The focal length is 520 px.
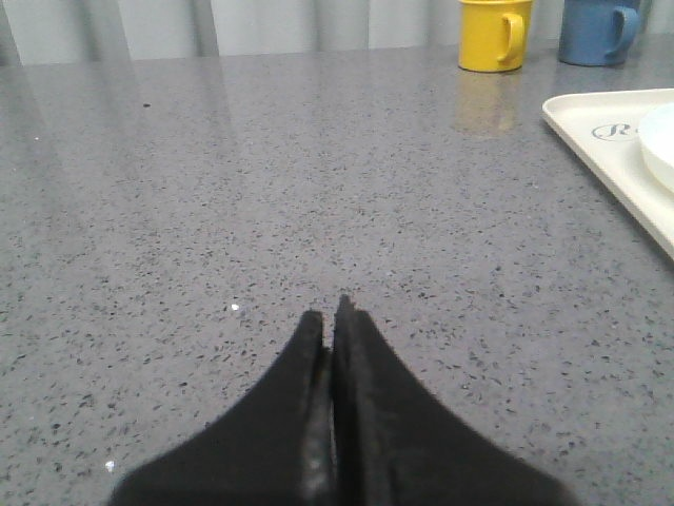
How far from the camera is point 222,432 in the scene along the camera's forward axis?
6.9cm

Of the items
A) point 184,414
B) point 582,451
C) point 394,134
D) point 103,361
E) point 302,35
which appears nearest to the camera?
point 582,451

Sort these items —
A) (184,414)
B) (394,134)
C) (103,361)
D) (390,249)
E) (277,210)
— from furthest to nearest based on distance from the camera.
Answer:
(394,134) > (277,210) > (390,249) > (103,361) > (184,414)

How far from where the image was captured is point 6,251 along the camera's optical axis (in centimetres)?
27.6

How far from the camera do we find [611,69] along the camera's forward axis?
1.710ft

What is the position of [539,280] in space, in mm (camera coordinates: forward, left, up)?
(225, -88, -22)

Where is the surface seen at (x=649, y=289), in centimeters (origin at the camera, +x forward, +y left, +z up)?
(21.6, -12.9, -2.5)

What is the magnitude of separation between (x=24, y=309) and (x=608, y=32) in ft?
1.770

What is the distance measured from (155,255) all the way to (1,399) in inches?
3.74

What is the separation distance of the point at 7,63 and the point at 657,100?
759 mm

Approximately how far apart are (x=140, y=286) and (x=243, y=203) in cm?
8.7

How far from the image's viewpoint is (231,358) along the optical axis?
195 mm

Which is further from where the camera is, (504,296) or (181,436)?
(504,296)

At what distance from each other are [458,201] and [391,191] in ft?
0.135

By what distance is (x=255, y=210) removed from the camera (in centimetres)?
30.1

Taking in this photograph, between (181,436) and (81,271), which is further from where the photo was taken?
(81,271)

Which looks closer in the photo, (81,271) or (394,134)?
(81,271)

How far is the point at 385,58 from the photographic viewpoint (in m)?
0.628

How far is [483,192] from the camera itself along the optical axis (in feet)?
0.991

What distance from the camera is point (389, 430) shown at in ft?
0.227

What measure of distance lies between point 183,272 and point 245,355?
0.071 metres

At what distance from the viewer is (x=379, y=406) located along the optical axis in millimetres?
76

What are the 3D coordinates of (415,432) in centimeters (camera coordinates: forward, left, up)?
(6.9, -1.0, -2.7)
